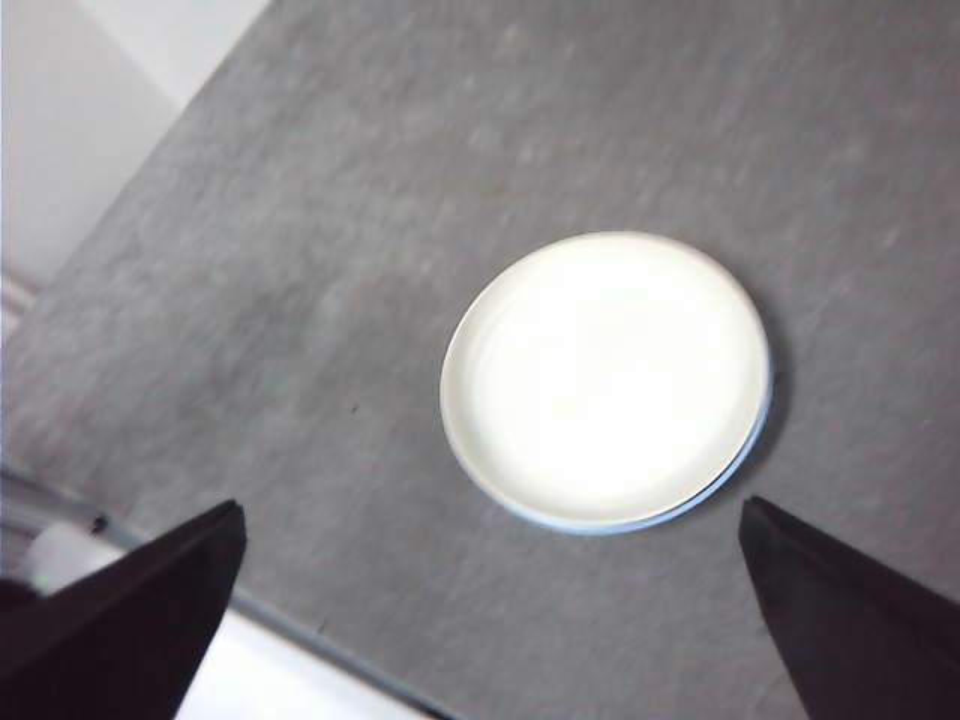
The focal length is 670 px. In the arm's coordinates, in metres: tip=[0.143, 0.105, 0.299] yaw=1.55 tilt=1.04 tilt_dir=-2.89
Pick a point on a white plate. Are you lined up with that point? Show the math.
White plate: at (605, 378)
Spot straight below the gripper: (724, 718)
Error right in the image ≈ -0.037 m
Error up in the image ≈ 0.198 m
Image right, in the arm's axes = (cos(yaw), sin(yaw)) = (cos(1.55), sin(1.55)) = (0.021, 1.000)
Image up, in the arm's axes = (-sin(yaw), cos(yaw)) = (-1.000, 0.021)
Move = error right * image right + error up * image up = -0.037 * (0.021, 1.000) + 0.198 * (-1.000, 0.021) = (-0.199, -0.033) m
Target = tip + move = (0.143, 0.105) + (-0.199, -0.033) = (-0.056, 0.072) m
Length of the move = sqrt((-0.199)^2 + (-0.033)^2) = 0.202 m
Lined up (within 0.02 m)? 0.202 >= 0.02, so no
